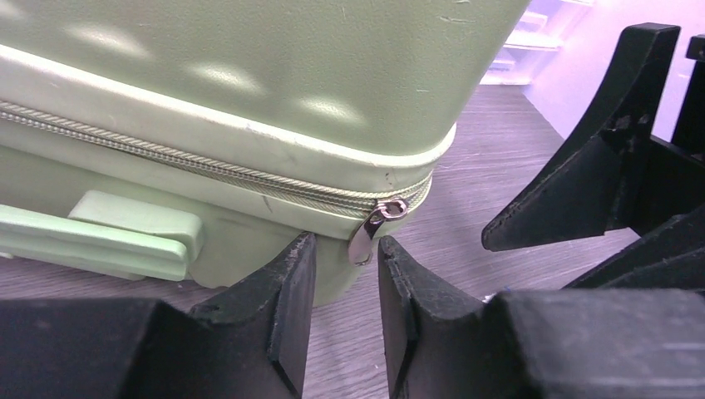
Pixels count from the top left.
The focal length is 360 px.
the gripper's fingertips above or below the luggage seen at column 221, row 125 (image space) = below
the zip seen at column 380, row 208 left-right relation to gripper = right
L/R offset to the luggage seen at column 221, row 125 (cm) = 3.6 to the left
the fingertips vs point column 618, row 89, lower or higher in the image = lower
